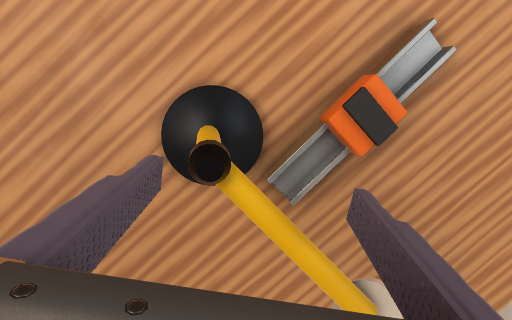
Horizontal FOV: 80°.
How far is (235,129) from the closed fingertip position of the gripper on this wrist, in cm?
14.8

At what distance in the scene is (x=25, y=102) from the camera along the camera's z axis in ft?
1.103

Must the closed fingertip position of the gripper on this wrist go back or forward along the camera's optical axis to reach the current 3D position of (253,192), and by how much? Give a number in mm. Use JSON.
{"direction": "forward", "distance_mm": 29}

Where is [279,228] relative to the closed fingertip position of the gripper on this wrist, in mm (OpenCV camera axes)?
(17, 34, 29)

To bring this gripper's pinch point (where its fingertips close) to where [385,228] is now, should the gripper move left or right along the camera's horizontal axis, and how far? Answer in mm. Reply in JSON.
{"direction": "right", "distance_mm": 65}

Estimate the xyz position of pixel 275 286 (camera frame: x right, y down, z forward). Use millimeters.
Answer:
(27, 175, 421)

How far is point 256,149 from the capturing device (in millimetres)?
365

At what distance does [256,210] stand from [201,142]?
0.219 feet

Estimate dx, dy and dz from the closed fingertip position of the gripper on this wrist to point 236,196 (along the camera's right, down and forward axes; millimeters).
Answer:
(-16, 8, 27)

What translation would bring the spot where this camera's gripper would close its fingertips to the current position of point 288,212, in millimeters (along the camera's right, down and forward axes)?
(42, 49, 192)

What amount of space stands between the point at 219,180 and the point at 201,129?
0.370ft

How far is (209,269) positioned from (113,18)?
1.050 ft

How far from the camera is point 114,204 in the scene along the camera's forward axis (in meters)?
0.134

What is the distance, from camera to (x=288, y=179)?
0.377 m

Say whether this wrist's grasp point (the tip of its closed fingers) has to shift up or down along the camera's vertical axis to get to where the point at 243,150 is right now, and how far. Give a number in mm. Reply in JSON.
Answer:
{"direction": "up", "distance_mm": 31}

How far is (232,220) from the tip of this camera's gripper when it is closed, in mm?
197

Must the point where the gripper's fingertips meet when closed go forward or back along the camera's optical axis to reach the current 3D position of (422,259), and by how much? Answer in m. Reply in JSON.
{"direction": "back", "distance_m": 0.080}

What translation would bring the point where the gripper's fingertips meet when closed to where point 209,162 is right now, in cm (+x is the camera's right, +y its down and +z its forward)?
(-3.4, -1.8, 0.8)

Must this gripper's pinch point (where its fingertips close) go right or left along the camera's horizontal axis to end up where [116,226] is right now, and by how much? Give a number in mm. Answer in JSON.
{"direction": "left", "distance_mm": 64}

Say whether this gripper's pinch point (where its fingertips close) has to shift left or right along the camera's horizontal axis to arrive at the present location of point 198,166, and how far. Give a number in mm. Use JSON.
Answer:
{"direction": "left", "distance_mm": 41}
